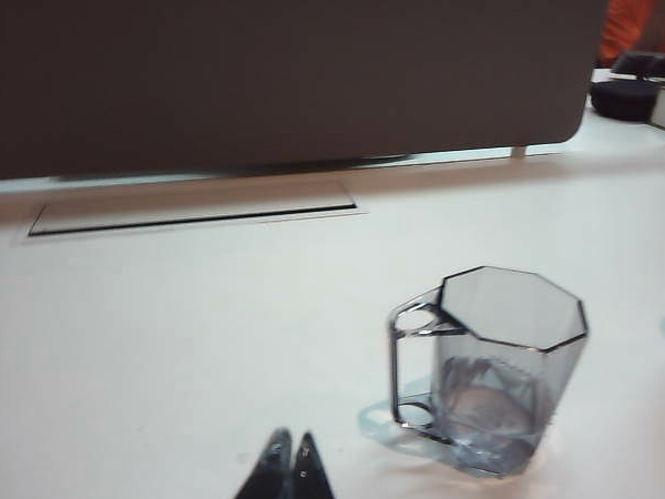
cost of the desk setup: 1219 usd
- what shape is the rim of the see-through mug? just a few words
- octagonal, with straight sides
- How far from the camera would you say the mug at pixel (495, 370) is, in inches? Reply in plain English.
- It's roughly 10.1 in from the lens.
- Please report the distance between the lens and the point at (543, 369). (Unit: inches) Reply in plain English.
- Somewhere near 9.9 in.
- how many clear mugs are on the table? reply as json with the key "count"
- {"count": 1}
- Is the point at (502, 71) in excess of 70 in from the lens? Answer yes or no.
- No.
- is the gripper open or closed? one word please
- closed
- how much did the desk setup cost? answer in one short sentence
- the desk setup cost 1219 usd.
